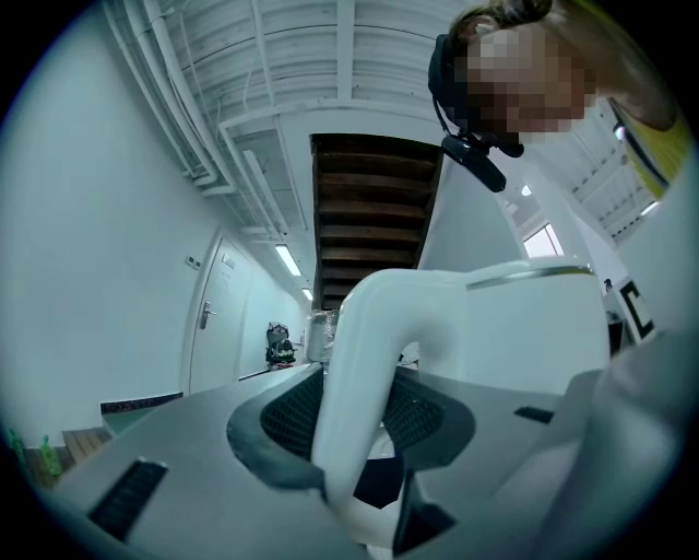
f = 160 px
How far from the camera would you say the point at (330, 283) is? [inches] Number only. 92.7
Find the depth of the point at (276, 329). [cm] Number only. 365.9
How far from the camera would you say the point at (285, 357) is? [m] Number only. 3.162
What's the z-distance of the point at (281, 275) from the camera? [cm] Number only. 405.9
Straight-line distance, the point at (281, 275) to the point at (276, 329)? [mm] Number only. 1377
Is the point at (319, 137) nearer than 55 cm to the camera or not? no
